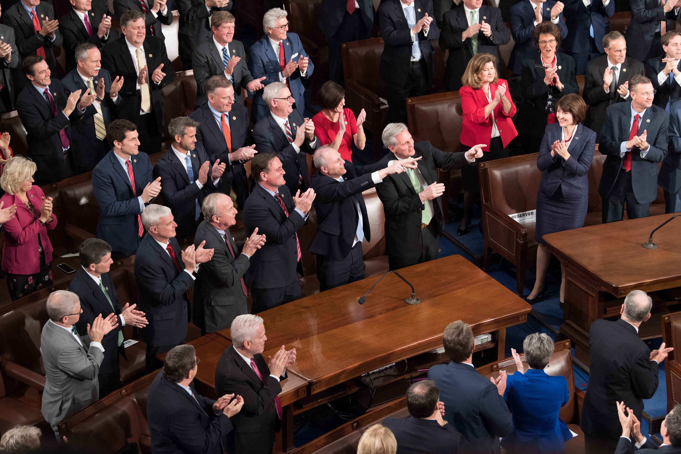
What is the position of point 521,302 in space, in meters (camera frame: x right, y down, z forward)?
(1.08, 0.45, 8.33)

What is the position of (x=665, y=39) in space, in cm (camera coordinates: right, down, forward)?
(266, -154, 1136)

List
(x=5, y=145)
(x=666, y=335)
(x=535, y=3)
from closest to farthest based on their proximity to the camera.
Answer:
(x=666, y=335) → (x=5, y=145) → (x=535, y=3)

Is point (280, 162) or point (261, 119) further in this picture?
point (261, 119)

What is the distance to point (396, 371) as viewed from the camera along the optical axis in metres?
8.37

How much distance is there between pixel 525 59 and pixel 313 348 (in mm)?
5408

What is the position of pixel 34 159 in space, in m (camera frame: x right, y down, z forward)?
(-2.32, -0.52, 10.55)

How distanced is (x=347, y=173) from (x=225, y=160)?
1081 mm

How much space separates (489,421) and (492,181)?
17.1 feet

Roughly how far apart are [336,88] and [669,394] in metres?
3.60

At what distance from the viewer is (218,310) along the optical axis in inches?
318

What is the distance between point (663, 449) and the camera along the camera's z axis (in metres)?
5.59

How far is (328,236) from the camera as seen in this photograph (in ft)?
28.9

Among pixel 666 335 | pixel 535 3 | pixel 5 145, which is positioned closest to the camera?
pixel 666 335

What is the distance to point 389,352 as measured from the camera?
749 cm

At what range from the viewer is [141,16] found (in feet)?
35.5

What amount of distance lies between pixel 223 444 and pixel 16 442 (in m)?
2.44

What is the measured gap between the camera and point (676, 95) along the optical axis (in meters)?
11.7

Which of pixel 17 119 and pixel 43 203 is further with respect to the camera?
pixel 17 119

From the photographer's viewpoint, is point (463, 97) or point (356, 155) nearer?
point (463, 97)

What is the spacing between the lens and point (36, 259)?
8.84m

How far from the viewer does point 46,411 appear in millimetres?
7102

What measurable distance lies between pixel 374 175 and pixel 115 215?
1.71 m
